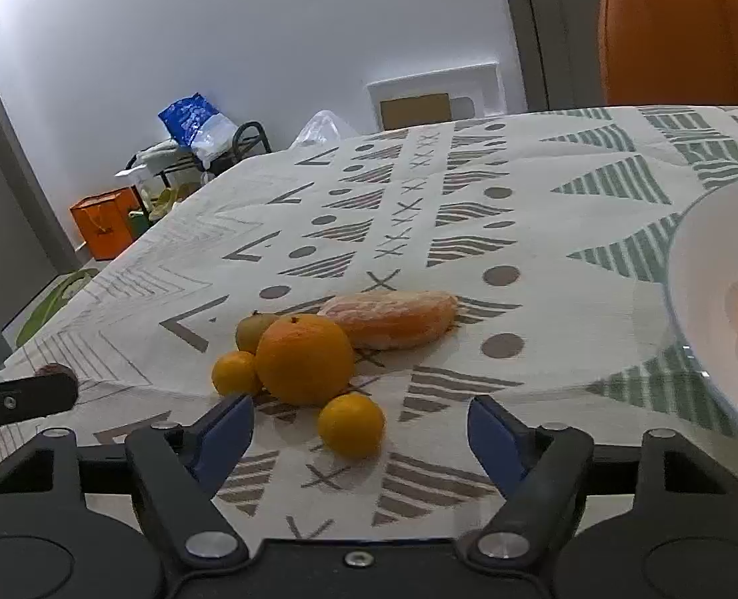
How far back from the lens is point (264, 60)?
Around 1.644 metres
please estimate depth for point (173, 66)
Around 1.744 metres
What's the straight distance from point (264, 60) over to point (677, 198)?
Around 1.708 metres
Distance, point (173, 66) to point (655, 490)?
Around 2.110 metres
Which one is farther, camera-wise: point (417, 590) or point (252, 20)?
Point (252, 20)
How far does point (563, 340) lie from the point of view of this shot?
Around 0.198 metres
